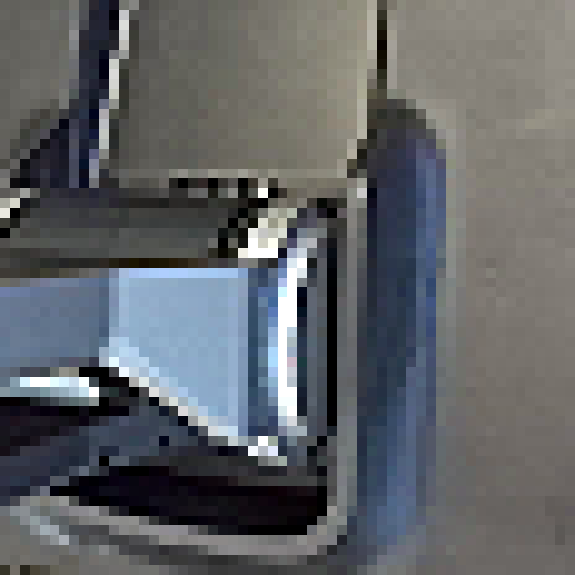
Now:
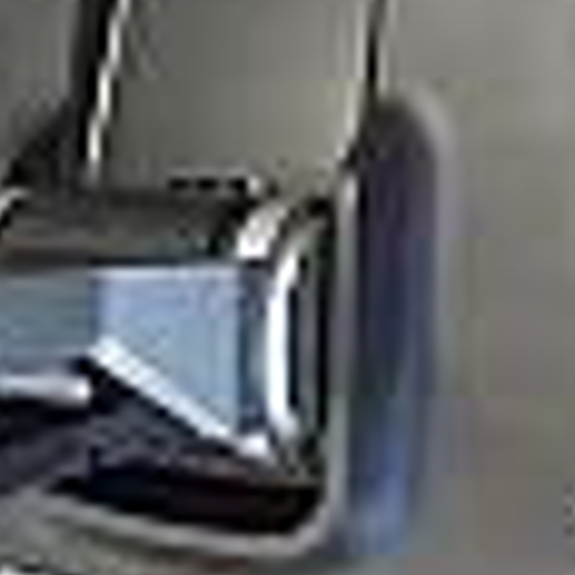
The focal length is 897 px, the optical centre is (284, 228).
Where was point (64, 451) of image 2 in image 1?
[75, 451]
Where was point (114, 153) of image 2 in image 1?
[123, 149]
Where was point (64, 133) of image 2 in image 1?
[73, 133]
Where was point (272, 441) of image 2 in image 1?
[281, 442]
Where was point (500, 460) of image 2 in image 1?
[509, 462]
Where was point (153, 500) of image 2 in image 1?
[157, 500]
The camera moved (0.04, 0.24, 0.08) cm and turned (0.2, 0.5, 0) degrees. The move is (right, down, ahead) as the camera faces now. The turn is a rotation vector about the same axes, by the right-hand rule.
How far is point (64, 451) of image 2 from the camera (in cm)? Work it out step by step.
Match in image 1: (75, 451)
Lens distortion: small
Corrected for the turn = (75, 451) rotated by (-0.2, -0.5, 0) degrees = (67, 455)
Shift in y = 455 - 451 = 4 px, too small to triangulate
Depth ~ 30.4 cm
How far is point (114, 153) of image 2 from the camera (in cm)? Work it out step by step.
Match in image 1: (123, 149)
Lens distortion: small
Corrected for the turn = (123, 149) rotated by (-0.2, -0.5, 0) degrees = (115, 152)
Shift in x = 115 - 114 = 1 px, too small to triangulate
Depth ~ 54.7 cm
